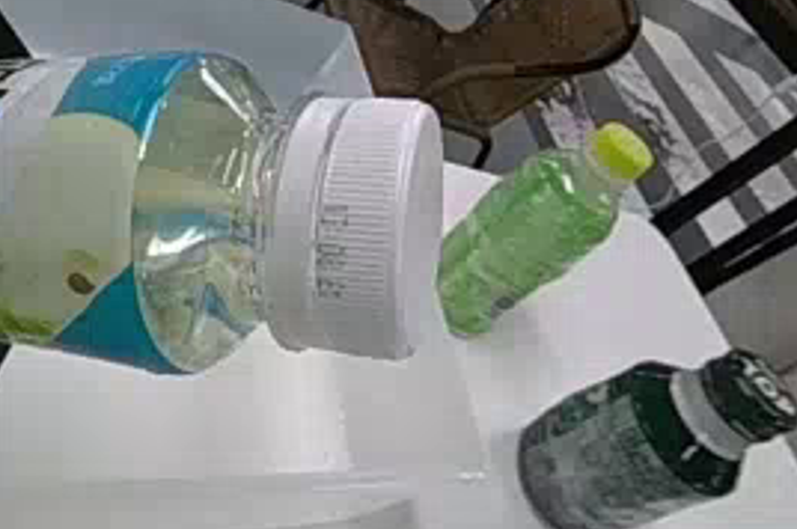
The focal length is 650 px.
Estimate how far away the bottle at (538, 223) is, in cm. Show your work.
True span: about 5.8 cm
Edges: (504, 178), (570, 266)
Span in the image = sqrt((570 - 504)^2 + (266 - 178)^2) = 110 px
Distance = focal length * true span / span in the image = 650 * 5.8 / 110 = 34.3 cm
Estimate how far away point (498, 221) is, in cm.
35.2
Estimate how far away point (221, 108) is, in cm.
10.3
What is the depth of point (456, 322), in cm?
38.9
